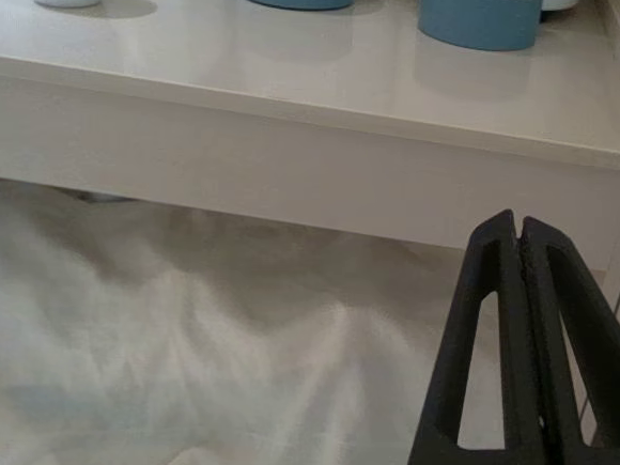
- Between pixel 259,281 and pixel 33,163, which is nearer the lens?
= pixel 33,163
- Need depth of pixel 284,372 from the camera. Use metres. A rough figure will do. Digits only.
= 0.78
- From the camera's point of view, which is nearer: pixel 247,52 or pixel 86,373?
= pixel 247,52
